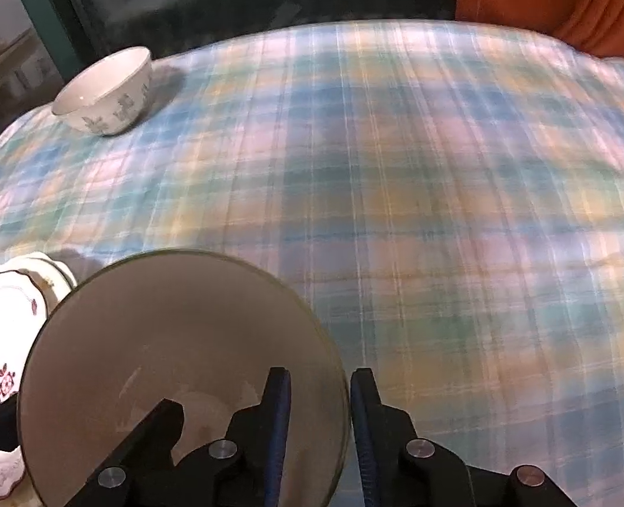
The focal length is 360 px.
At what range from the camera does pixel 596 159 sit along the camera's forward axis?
0.872ft

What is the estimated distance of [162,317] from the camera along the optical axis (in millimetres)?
150

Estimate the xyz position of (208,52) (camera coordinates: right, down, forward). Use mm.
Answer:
(-138, -272, 420)

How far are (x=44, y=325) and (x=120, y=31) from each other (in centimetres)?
69.7

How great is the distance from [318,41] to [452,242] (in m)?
0.321

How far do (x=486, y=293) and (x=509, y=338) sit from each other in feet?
0.109

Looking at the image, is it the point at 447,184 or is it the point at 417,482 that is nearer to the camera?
the point at 417,482

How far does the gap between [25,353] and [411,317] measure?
10.71 inches

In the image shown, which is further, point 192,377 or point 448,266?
point 448,266

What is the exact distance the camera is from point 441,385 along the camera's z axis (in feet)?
0.616

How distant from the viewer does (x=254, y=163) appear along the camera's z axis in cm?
29.7

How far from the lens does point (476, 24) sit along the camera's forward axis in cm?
38.8

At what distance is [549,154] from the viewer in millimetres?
273

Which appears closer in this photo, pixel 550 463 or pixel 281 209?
pixel 550 463

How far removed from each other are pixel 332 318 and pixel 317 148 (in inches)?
5.98

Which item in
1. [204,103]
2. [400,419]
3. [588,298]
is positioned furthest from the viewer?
[204,103]

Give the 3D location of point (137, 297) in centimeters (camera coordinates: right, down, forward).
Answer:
(-7.6, 1.8, 14.4)

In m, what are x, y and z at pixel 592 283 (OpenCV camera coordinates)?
(0.204, 0.017, 0.206)

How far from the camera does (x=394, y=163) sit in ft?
0.919

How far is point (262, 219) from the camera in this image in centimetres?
26.4

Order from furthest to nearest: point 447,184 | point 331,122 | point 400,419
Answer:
point 331,122
point 447,184
point 400,419

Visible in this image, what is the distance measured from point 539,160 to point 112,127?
0.421 metres

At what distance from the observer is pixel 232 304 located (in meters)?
0.146
